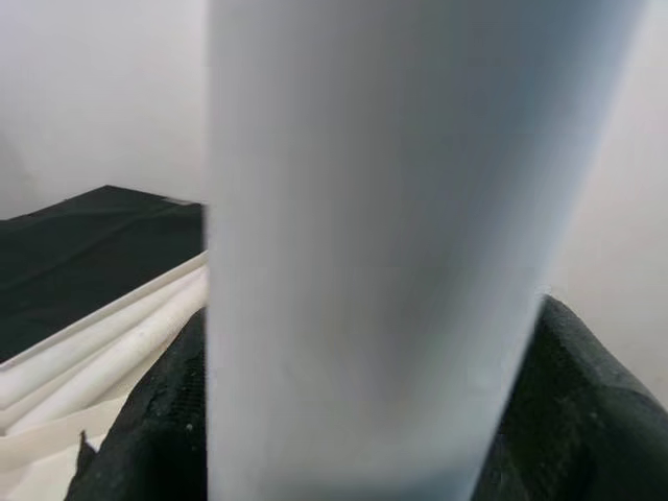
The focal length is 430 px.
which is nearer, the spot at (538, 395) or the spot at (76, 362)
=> spot at (538, 395)
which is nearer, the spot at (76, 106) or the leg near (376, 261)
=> leg near (376, 261)
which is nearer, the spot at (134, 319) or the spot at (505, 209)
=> spot at (505, 209)
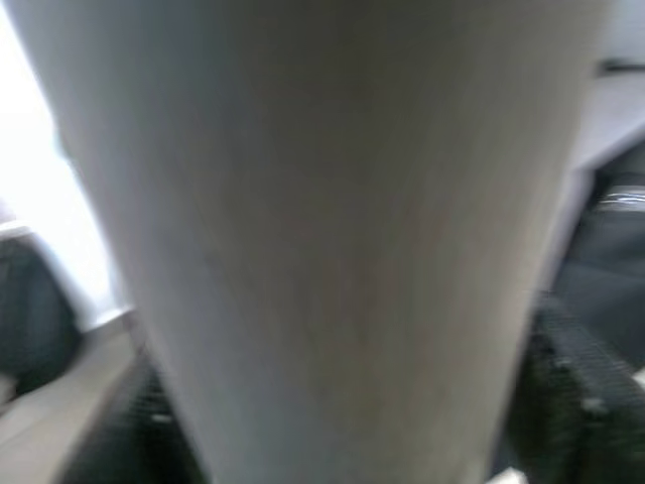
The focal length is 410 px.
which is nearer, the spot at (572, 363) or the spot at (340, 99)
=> spot at (340, 99)
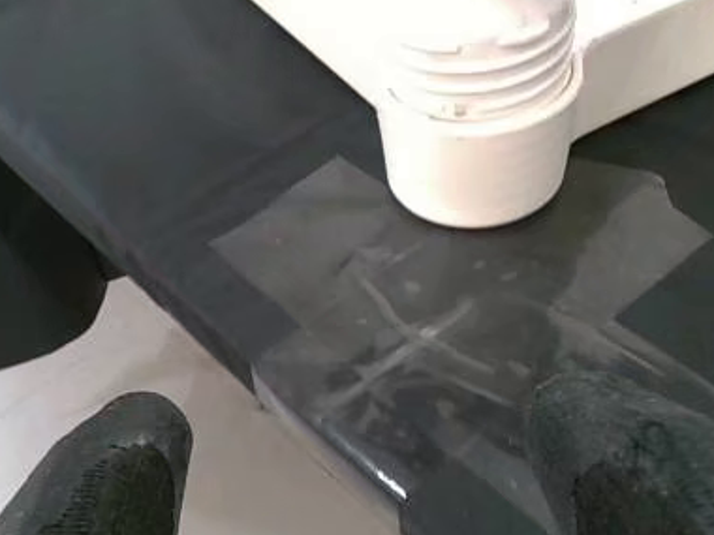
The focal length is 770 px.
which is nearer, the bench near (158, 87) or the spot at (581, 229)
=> spot at (581, 229)
